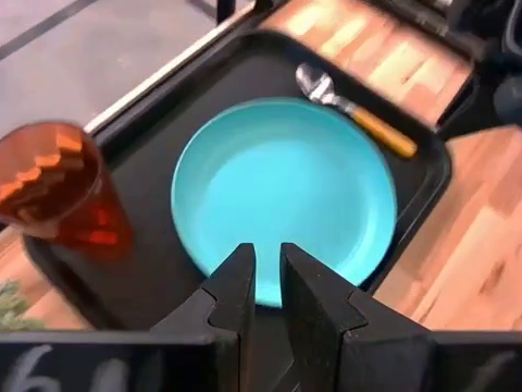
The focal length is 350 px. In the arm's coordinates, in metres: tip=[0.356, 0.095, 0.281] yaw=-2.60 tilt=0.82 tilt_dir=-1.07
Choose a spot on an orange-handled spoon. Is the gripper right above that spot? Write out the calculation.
Orange-handled spoon: at (384, 132)
Going straight down, the gripper lands at: (238, 342)
Gap right in the image ≈ 0.198 m
Gap up in the image ≈ 0.260 m
Image right, in the arm's axes = (cos(yaw), sin(yaw)) = (cos(-2.60), sin(-2.60)) = (-0.857, -0.516)
Image up, in the arm's axes = (-sin(yaw), cos(yaw)) = (0.516, -0.857)
Move = gap right * image right + gap up * image up = 0.198 * (-0.857, -0.516) + 0.260 * (0.516, -0.857) = (-0.036, -0.325) m
Goal = tip + move = (0.356, 0.095) + (-0.036, -0.325) = (0.320, -0.230) m
Distance to move = sqrt((-0.036)^2 + (-0.325)^2) = 0.327 m
Lined up (within 0.02 m)? 0.327 >= 0.02, so no
